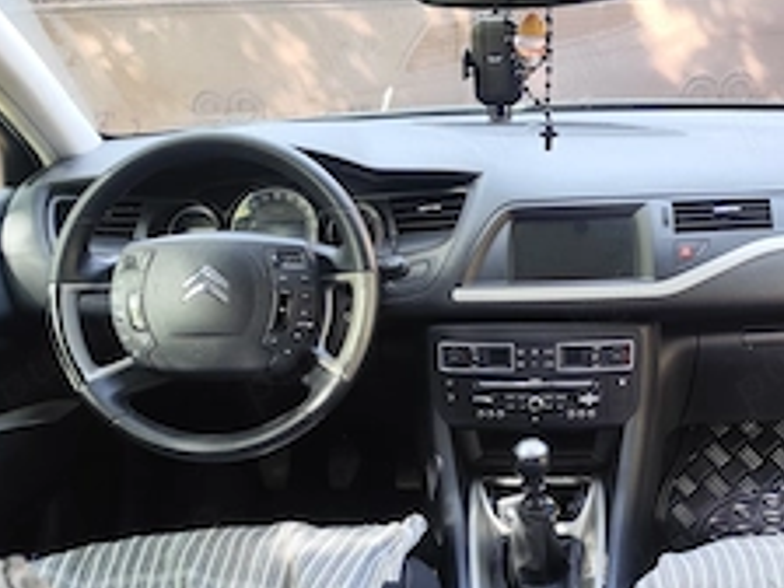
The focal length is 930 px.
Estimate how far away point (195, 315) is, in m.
1.045
